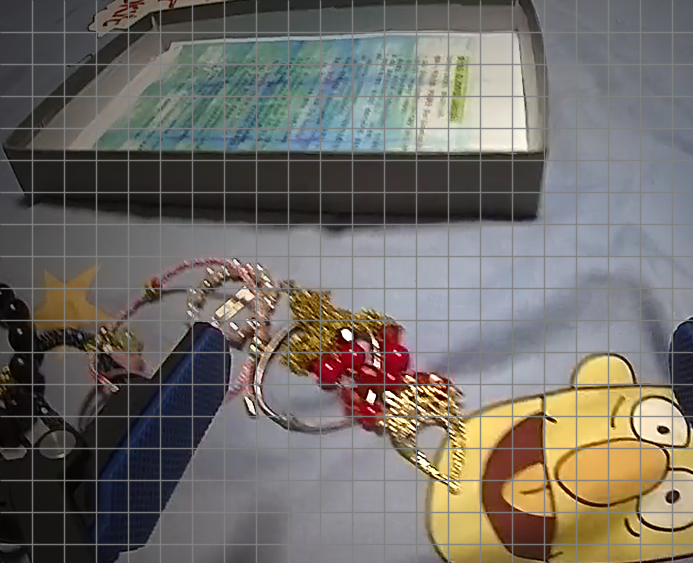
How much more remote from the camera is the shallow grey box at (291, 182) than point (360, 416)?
Around 0.050 m deeper.
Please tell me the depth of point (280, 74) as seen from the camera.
That's 0.344 m.
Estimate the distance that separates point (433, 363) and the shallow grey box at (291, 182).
It comes to 0.098 m.
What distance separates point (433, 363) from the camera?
Around 0.186 m.
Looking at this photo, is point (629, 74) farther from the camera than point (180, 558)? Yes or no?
yes
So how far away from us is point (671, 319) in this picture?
The depth is 0.169 m.
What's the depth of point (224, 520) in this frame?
0.172 m from the camera.
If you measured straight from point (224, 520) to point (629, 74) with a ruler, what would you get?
It comes to 0.323 m.
